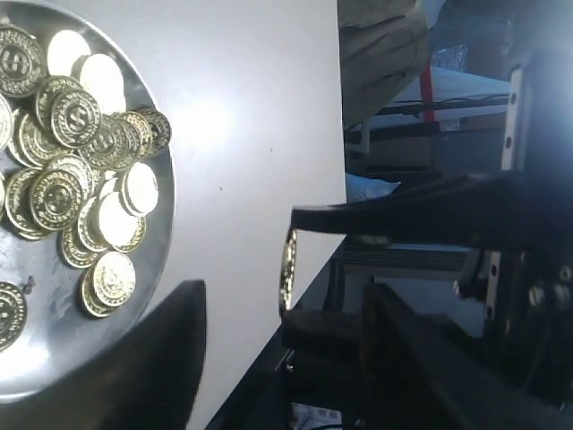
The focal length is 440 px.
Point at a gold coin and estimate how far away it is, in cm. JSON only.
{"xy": [114, 270], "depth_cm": 29.1}
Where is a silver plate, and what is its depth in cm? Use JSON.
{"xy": [58, 339], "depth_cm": 25.5}
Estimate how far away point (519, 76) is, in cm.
16.3
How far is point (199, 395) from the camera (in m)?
0.391
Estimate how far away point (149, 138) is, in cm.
31.0
